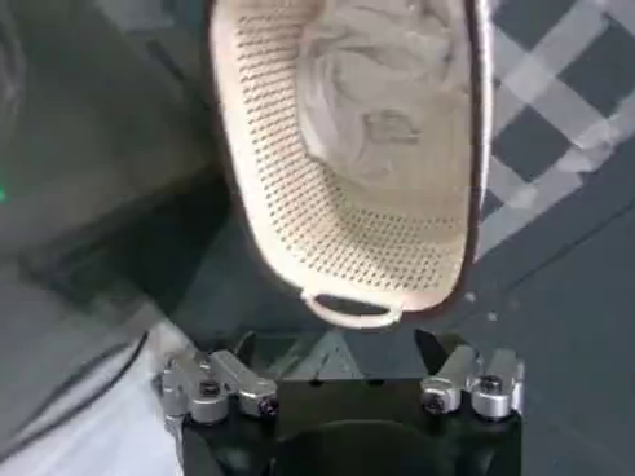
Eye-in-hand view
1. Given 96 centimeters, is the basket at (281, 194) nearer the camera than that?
yes
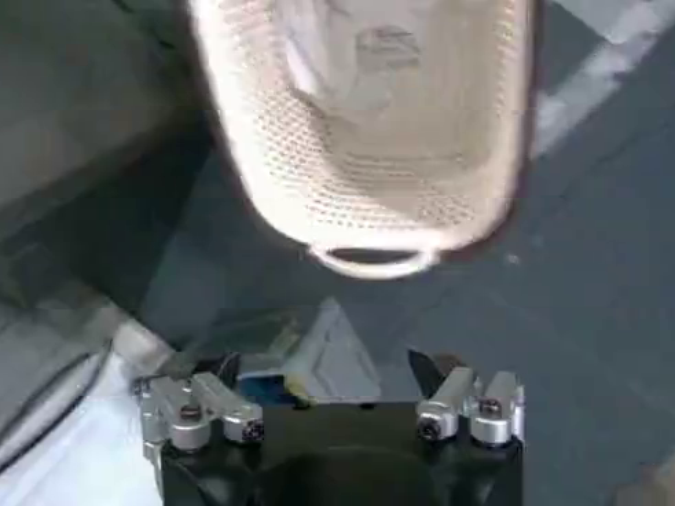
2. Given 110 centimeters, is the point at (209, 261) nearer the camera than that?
yes
